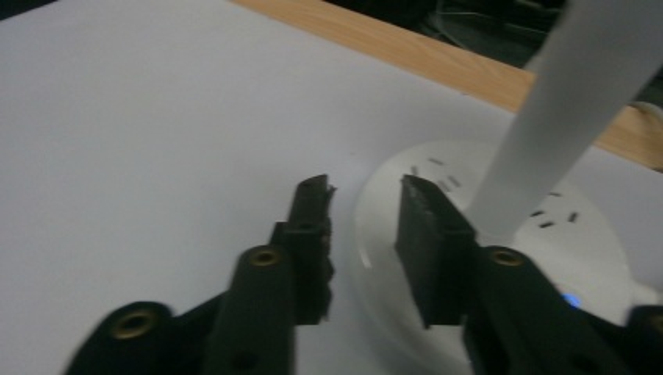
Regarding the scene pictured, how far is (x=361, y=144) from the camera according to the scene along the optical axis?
8.86 inches

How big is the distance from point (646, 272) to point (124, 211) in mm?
277

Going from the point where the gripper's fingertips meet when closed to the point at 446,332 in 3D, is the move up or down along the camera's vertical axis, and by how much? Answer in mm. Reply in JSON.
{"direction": "down", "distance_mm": 47}

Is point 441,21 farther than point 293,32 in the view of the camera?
Yes

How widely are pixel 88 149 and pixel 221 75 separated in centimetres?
10.8

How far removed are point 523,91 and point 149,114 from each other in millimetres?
306

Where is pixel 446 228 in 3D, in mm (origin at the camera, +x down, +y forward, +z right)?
(10, 77, 26)

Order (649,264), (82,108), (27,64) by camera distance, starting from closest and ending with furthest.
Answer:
(649,264)
(82,108)
(27,64)

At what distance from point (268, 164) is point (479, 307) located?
16.5 cm

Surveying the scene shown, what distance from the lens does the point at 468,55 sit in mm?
333

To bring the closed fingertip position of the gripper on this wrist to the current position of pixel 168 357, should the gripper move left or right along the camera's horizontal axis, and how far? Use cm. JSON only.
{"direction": "left", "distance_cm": 3.7}

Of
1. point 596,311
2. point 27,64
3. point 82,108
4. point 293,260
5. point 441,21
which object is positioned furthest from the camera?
point 441,21

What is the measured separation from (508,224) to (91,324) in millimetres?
185

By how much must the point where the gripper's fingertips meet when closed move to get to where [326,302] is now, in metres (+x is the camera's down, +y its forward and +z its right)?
(0.022, -0.029, -0.010)

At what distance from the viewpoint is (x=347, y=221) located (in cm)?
18.8

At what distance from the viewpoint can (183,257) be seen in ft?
0.569

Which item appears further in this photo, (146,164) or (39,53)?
(39,53)

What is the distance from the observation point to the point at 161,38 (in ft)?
1.007

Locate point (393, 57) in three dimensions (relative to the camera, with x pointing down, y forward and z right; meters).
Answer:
(-0.126, 0.327, 0.060)

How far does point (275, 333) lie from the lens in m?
0.055

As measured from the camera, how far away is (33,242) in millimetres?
177

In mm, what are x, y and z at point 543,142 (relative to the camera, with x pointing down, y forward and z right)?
(-13, 99, 62)

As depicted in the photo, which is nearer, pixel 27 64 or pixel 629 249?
pixel 629 249

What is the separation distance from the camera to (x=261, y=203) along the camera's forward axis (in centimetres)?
19.4

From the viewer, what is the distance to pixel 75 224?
185 mm

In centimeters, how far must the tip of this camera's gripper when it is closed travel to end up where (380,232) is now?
4.2

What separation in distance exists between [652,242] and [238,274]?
221 millimetres
